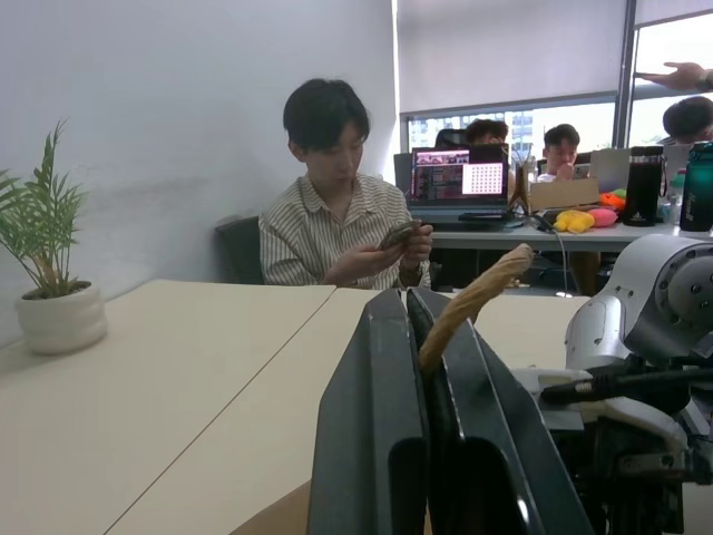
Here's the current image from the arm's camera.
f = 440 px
- Please tell me the depth of the spot at column 414, row 260 as seen from the camera. Measure in centimetres. Use a full sentence.
- The z-distance from the camera to the spot at column 414, row 260 is 94.2 cm.
- Which is further off, the spot at column 48, row 212 or the spot at column 390, row 223? Use a full sentence.
- When the spot at column 48, row 212 and the spot at column 390, row 223 are compared by camera distance, the farther is the spot at column 390, row 223.
- the depth at the spot at column 49, row 298, in centimetres? Use a full sentence.
- The z-distance from the camera to the spot at column 49, row 298 is 69.1 cm.
- how far is it the seated person at column 333, row 223 to the spot at column 207, row 437
Measure in centimetres. Use a full sentence.
- The real-world distance between the seated person at column 333, row 223 and the spot at column 207, row 437 is approximately 67.5 cm.
- Camera-to-seated person at column 333, row 223 range, in centimetres? Use a full sentence.
- The range from the camera to the seated person at column 333, row 223 is 104.5 cm.
- I'm wondering how far the spot at column 48, row 212 is from the spot at column 414, row 260. Measure in centimetres. Use a full sentence.
- distance from the spot at column 414, row 260 to the spot at column 48, row 212 is roughly 65.5 cm
- Is the distance from the camera to the spot at column 638, row 309 smaller than the distance from the camera to the spot at column 207, row 437? Yes or no?
- yes
